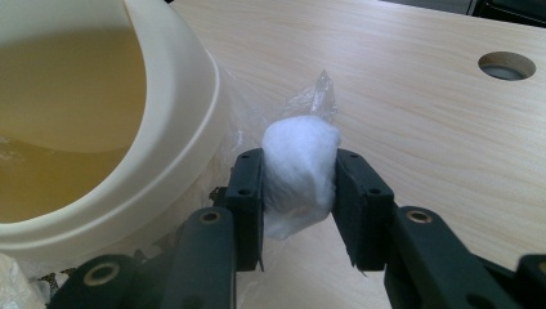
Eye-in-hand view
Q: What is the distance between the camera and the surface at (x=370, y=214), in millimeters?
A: 74mm
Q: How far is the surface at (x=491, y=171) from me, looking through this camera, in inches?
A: 9.0in
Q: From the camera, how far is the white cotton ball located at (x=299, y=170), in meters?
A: 0.095m
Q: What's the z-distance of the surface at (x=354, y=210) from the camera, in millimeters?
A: 80mm
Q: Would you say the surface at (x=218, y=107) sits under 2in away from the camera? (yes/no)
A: No
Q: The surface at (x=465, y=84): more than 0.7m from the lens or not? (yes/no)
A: No
